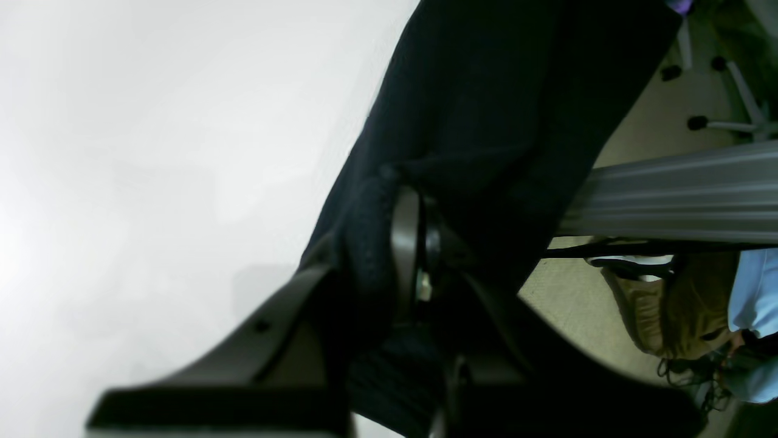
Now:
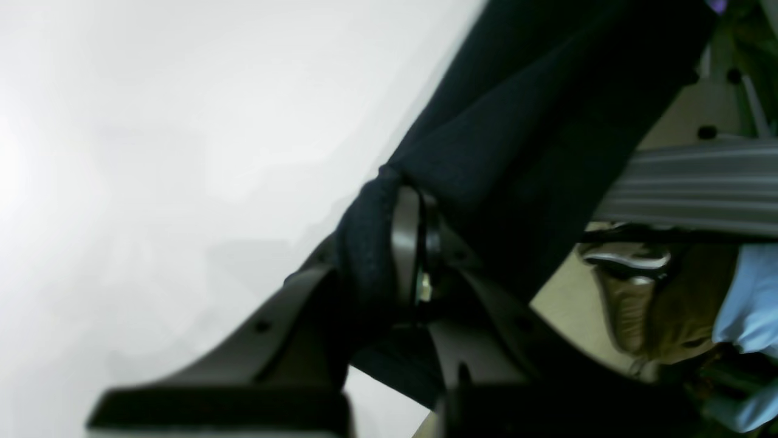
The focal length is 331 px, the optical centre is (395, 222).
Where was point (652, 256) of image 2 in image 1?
[657, 253]
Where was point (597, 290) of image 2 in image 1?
[610, 291]
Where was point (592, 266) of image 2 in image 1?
[601, 267]
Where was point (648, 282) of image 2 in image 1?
[657, 279]
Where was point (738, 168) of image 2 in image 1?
[701, 175]
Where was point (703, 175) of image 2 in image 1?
[669, 184]
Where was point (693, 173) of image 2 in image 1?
[660, 183]
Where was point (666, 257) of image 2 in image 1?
[670, 250]
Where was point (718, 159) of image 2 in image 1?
[681, 167]
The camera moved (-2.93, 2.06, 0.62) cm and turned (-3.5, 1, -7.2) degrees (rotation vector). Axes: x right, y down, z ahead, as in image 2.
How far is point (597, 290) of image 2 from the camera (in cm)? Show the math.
Same point in image 1: (610, 291)
Lens distortion: small
Corrected for the turn = (610, 291) rotated by (3.5, -1, 7.2) degrees = (590, 295)
Shift in x = 590 − 597 = -7 px, too small to triangulate
Depth ≈ 121.4 cm
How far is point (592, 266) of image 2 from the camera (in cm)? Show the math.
Same point in image 1: (601, 267)
Lens distortion: small
Corrected for the turn = (601, 267) rotated by (3.5, -1, 7.2) degrees = (586, 271)
Shift in x = 586 − 592 = -6 px, too small to triangulate
Depth ≈ 119.0 cm
